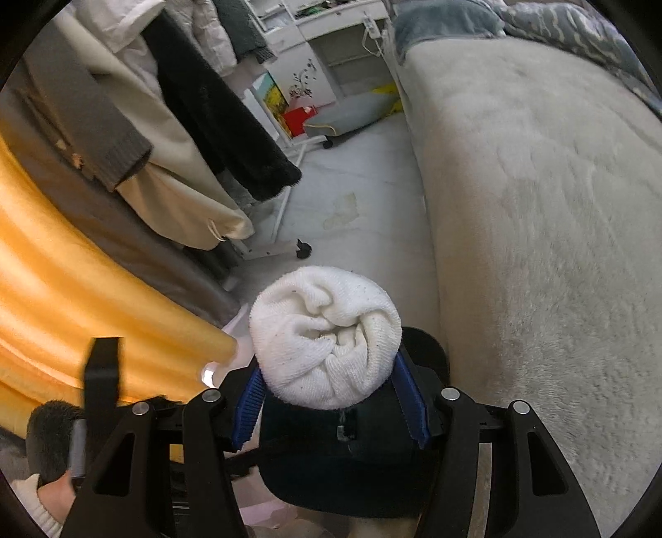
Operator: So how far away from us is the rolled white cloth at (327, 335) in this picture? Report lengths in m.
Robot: 0.101
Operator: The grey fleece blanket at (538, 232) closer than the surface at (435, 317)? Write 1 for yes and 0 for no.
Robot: 1
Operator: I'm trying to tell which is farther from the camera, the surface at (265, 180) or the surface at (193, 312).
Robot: surface at (193, 312)
